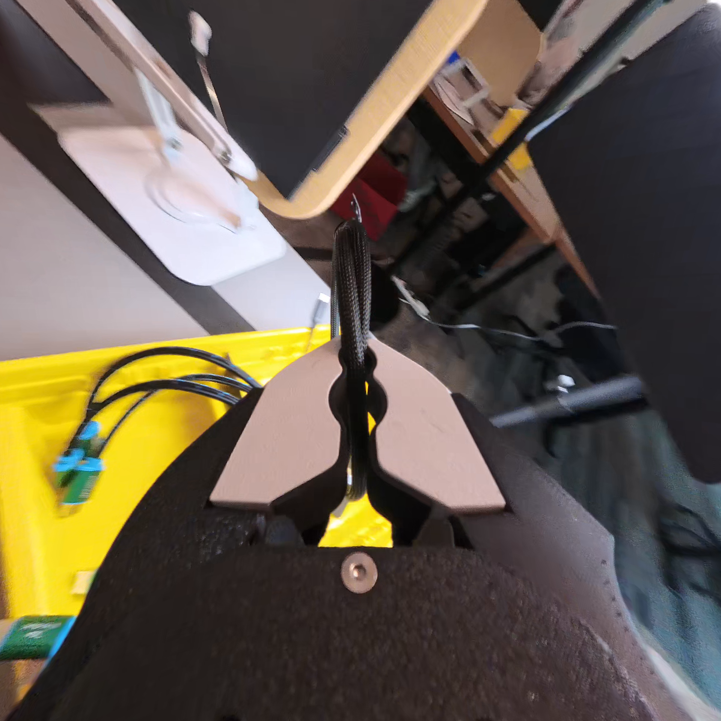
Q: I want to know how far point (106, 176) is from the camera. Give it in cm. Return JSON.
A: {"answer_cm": 34.9}
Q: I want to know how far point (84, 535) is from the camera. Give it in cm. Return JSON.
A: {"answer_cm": 23.3}
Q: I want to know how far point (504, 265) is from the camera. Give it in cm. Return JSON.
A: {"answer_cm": 243.0}
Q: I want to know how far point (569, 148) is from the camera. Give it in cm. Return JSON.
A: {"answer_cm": 14.7}
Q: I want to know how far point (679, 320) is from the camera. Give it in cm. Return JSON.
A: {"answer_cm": 10.8}
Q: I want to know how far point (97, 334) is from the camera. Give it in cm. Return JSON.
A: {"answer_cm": 28.9}
